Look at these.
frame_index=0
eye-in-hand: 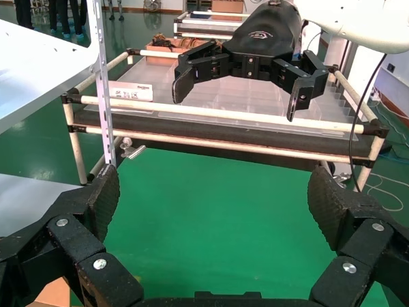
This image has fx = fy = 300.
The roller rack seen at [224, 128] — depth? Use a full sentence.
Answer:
The range from the camera to the roller rack seen at [224, 128] is 105.4 cm.
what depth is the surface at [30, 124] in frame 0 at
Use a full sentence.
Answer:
The distance from the camera to the surface at [30, 124] in frame 0 is 267.2 cm.
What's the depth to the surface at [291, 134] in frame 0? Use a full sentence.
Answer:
The surface at [291, 134] in frame 0 sits 102.9 cm from the camera.
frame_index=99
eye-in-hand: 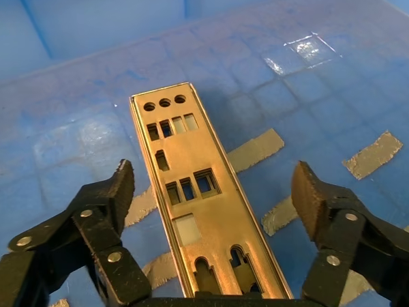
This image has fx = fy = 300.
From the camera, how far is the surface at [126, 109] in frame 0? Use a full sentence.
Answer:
By my estimate, the surface at [126, 109] in frame 0 is 112.2 cm from the camera.
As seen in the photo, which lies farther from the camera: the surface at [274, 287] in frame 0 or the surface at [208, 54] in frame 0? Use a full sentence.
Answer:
Between the surface at [274, 287] in frame 0 and the surface at [208, 54] in frame 0, the object deeper in the scene is the surface at [274, 287] in frame 0.
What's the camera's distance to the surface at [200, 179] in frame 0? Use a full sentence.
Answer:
The camera is separated from the surface at [200, 179] in frame 0 by 75.4 cm.
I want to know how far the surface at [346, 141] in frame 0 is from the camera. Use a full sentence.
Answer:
The surface at [346, 141] in frame 0 is at a depth of 100.9 cm.
